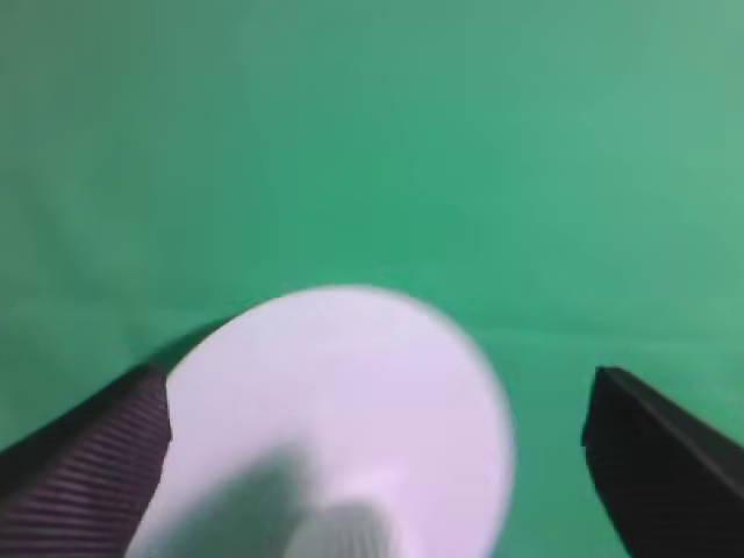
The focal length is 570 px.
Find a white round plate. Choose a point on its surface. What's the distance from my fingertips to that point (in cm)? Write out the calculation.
Where the fingertips would meet: at (383, 410), depth ≈ 12.0 cm
White round plate: at (355, 377), depth ≈ 17.6 cm
Ahead = object depth - fingertip depth = 17.6 - 12.0 = 5.6 cm
Right of the fingertips ≈ -0.8 cm
Down from the fingertips ≈ 0.4 cm
Straight-line distance = √(ahead² + right² + down²) = √(5.6² + (-0.8)² + 0.4²) = 5.7 cm
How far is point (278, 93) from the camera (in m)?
0.189
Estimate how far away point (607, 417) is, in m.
0.112
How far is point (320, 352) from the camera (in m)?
0.174
